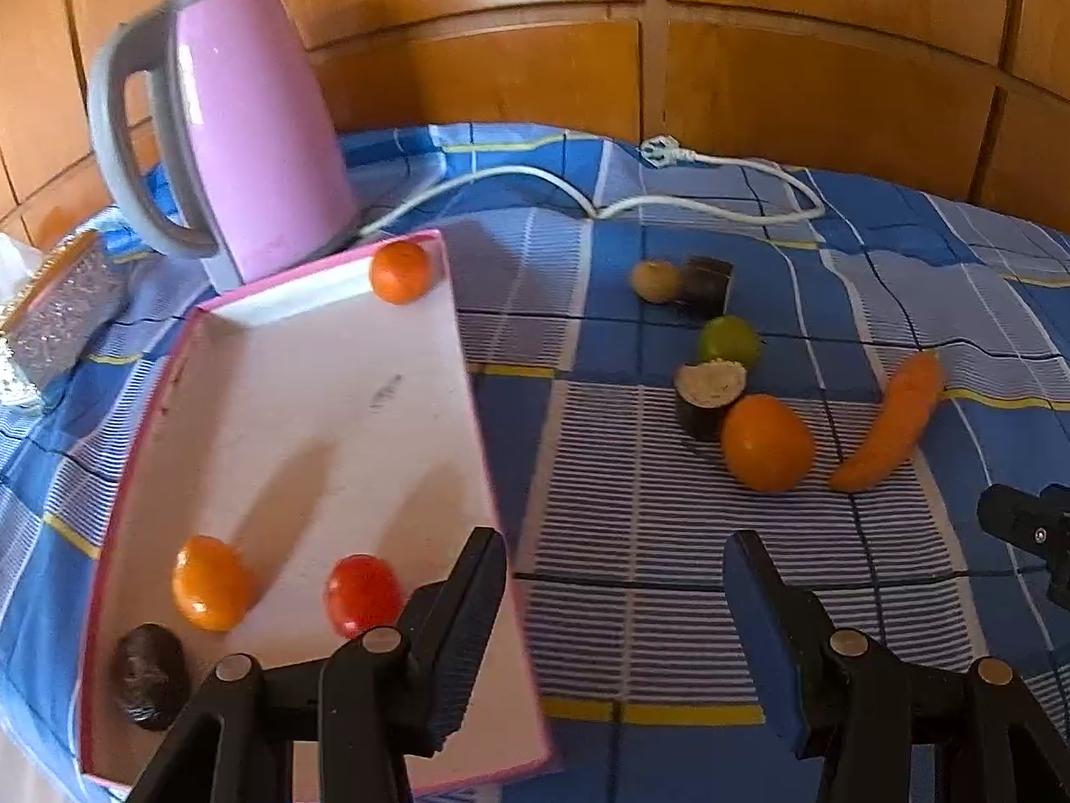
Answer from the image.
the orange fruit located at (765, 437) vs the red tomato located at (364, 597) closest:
red tomato
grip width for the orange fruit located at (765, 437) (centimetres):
3.9
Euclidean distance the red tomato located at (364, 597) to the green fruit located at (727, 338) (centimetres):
18.6
